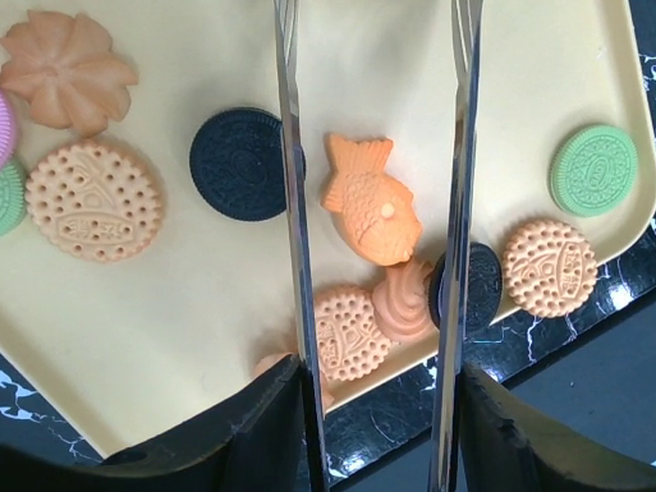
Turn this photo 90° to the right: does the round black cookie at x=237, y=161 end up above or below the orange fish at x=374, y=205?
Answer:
above
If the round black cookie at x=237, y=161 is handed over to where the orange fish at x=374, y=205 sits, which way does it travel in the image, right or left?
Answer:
right
